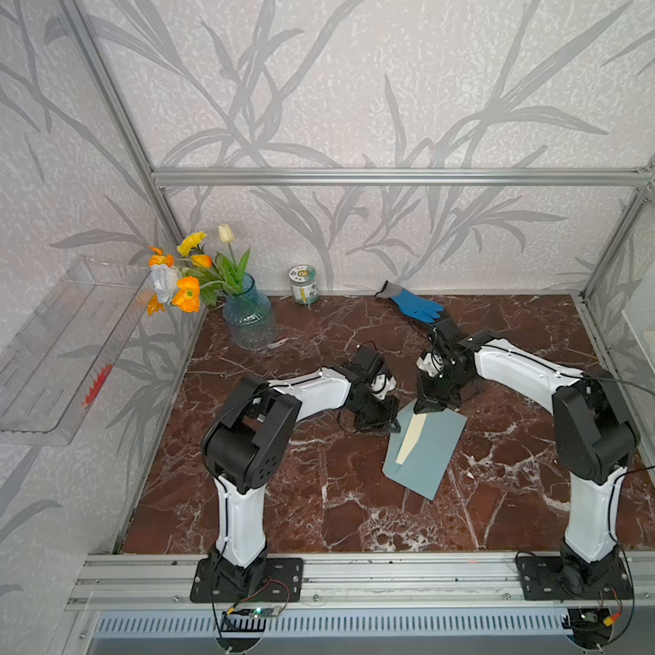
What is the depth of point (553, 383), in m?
0.56
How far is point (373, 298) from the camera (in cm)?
122.6
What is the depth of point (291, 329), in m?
1.15
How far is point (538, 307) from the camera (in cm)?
120.7
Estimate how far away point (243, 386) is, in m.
0.55
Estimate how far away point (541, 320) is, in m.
1.17
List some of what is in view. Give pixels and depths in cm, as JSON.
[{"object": "blue grey work glove", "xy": [411, 304], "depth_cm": 117.6}, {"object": "small green white can", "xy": [304, 286], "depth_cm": 115.8}, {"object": "glass vase", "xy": [248, 314], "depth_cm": 101.5}]
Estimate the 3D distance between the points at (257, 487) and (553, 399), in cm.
40.4
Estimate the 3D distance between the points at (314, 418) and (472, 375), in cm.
43.6
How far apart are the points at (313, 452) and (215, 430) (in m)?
0.42
